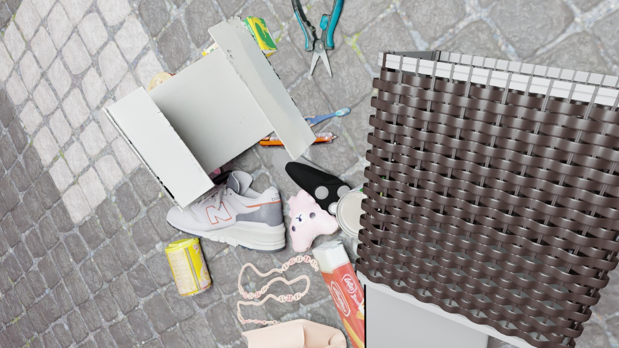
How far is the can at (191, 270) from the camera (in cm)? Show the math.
Edges: (180, 239), (197, 293)
Actual span ≈ 11.4 cm
Span in the image = √((197 - 180)² + (293 - 239)²) = 57 px
Focal length ≈ 440 px
Depth = focal length · actual span / span in the image = 440 · 11.4 / 57 = 88.0 cm
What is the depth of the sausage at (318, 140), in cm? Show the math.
Edges: (258, 143), (337, 136)
Actual span ≈ 13.1 cm
Span in the image = √((337 - 258)² + (143 - 136)²) = 79 px
Depth = focal length · actual span / span in the image = 440 · 13.1 / 79 = 73.0 cm
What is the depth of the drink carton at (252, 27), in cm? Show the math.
Edges: (205, 49), (277, 50)
Actual span ≈ 12.1 cm
Span in the image = √((277 - 205)² + (50 - 49)²) = 72 px
Depth = focal length · actual span / span in the image = 440 · 12.1 / 72 = 73.9 cm
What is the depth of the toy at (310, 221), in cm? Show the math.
Edges: (301, 189), (330, 234)
Actual span ≈ 8.9 cm
Span in the image = √((330 - 301)² + (234 - 189)²) = 54 px
Depth = focal length · actual span / span in the image = 440 · 8.9 / 54 = 72.5 cm
